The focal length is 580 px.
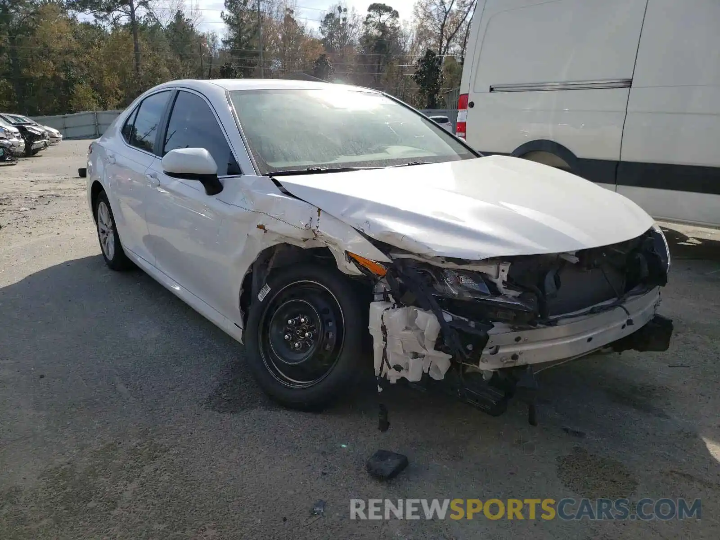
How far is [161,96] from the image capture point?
14.9 feet

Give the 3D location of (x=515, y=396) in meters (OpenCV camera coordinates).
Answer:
(0.70, 0.56, 2.59)

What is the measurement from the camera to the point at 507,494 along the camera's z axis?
96.4 inches

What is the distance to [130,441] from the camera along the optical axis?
288 cm

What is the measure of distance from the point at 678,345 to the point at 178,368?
328 cm

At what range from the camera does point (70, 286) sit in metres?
5.25

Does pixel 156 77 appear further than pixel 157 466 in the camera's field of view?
Yes

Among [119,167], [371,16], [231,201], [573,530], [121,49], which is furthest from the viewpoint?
[371,16]

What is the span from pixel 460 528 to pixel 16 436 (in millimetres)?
2246

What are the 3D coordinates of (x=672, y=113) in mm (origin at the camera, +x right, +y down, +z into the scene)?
(2815, -1409, 5207)

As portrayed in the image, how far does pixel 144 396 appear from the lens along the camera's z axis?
10.9 feet

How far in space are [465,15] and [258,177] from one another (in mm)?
49250

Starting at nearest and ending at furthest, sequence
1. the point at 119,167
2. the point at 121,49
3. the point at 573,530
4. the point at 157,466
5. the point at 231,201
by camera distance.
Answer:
the point at 573,530 < the point at 157,466 < the point at 231,201 < the point at 119,167 < the point at 121,49

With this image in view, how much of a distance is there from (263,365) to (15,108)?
2040 inches

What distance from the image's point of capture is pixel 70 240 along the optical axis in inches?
277

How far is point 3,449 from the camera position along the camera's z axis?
2.84 metres

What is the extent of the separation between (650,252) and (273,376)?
6.83 ft

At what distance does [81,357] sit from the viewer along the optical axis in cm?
382

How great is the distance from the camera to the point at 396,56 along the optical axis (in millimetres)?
57844

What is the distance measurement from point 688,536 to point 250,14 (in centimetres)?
6565

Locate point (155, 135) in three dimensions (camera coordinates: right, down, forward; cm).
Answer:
(-155, -102, 438)

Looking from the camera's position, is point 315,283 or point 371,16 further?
point 371,16

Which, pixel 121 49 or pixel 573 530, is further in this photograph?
pixel 121 49
